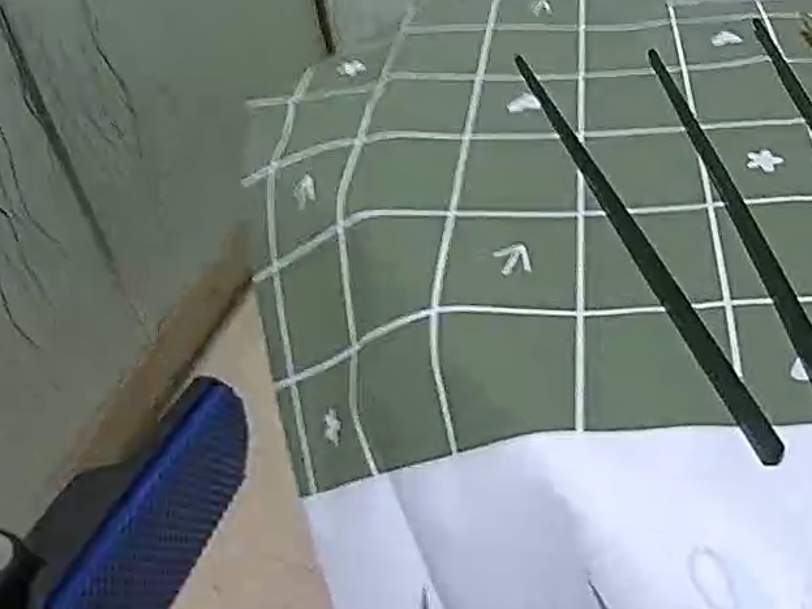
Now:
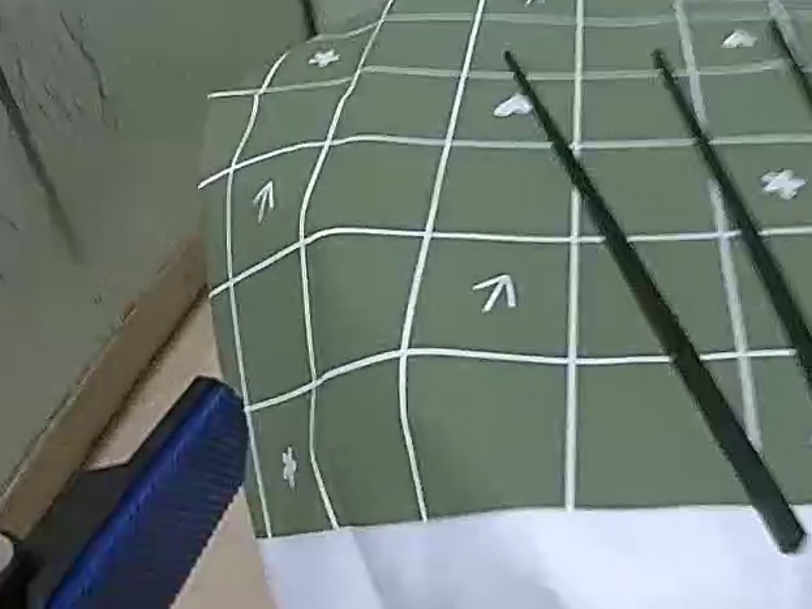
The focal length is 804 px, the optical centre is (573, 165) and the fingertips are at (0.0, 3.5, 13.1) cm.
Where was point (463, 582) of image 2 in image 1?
[488, 507]
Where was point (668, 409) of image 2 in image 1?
[665, 351]
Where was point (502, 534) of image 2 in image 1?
[523, 457]
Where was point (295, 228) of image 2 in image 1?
[333, 214]
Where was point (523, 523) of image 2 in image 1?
[541, 446]
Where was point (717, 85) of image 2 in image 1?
[706, 78]
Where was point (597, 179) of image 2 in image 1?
[600, 163]
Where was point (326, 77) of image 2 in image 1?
[354, 84]
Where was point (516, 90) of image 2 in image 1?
[526, 89]
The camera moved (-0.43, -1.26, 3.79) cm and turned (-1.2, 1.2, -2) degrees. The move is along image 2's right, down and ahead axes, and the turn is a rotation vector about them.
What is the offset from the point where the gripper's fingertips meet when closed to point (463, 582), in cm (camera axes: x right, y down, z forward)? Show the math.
Same point in image 1: (488, 507)
Lens distortion: too large to triangulate
Depth by eye ≈ 18.9 cm
Right of the camera ≈ -2.9 cm
Down from the camera ≈ 10.9 cm
Offset = (right, down, depth) - fingertips = (-2.9, 10.9, 18.9) - (0.0, 3.5, 13.1) = (-2.9, 7.4, 5.8) cm
Would the fingertips close on that exact spot? no
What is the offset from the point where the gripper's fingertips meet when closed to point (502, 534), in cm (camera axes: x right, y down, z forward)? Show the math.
Same point in image 1: (523, 457)
Lens distortion: too large to triangulate
Depth by eye ≈ 18.4 cm
Right of the camera ≈ -1.8 cm
Down from the camera ≈ 9.1 cm
Offset = (right, down, depth) - fingertips = (-1.8, 9.1, 18.4) - (0.0, 3.5, 13.1) = (-1.8, 5.6, 5.3) cm
Would the fingertips close on that exact spot? no
